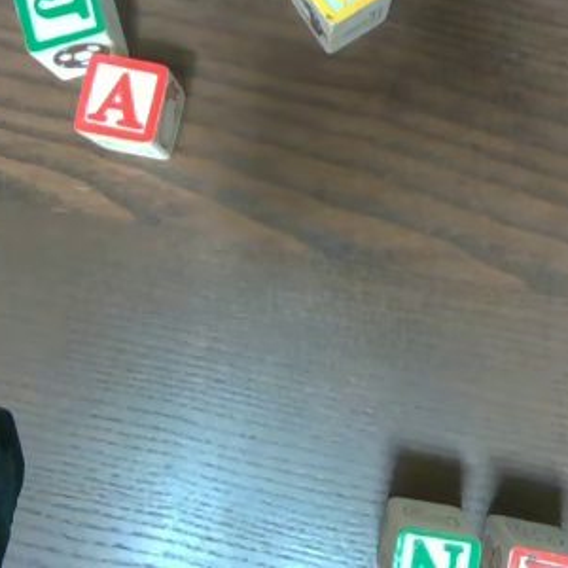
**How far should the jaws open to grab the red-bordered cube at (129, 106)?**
0.036 m

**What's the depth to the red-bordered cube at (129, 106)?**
0.223 m

